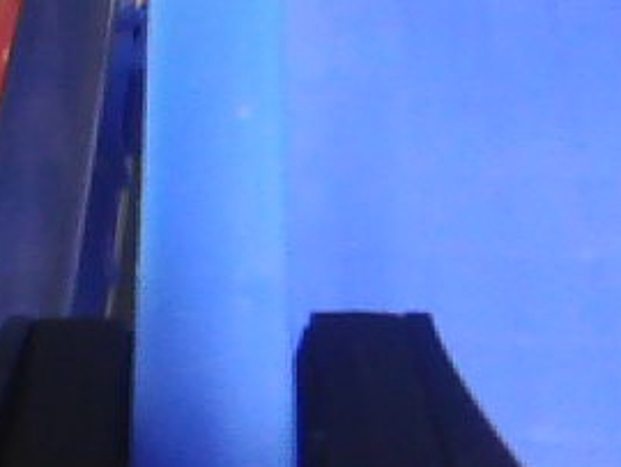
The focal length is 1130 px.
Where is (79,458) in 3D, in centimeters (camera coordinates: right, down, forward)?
(-1.8, 1.8, 9.3)

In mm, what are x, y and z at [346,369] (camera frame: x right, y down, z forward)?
(3, 11, 100)

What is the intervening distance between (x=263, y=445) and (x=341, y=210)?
0.19 m

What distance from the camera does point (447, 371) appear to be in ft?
0.33

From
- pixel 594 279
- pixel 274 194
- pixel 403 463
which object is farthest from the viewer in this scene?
pixel 594 279

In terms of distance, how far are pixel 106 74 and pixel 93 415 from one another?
0.27 meters

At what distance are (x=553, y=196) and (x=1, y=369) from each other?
0.21 meters

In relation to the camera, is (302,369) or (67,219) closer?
(302,369)

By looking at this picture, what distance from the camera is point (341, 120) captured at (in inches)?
11.75

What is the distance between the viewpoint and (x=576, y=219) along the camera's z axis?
29.3cm

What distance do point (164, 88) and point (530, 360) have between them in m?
0.17

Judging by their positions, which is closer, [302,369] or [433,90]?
[302,369]

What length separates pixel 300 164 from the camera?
289 millimetres

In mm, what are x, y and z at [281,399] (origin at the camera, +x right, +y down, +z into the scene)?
(-3, 14, 102)

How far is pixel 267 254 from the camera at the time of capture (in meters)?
0.11

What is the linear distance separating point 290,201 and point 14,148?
120 mm

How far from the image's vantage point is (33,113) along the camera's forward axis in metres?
0.35

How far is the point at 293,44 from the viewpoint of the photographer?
306 mm

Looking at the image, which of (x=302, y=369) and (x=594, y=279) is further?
(x=594, y=279)

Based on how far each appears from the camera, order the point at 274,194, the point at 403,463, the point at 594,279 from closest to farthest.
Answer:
1. the point at 403,463
2. the point at 274,194
3. the point at 594,279

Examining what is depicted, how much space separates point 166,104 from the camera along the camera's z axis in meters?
0.12

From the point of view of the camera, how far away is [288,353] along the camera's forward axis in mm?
107
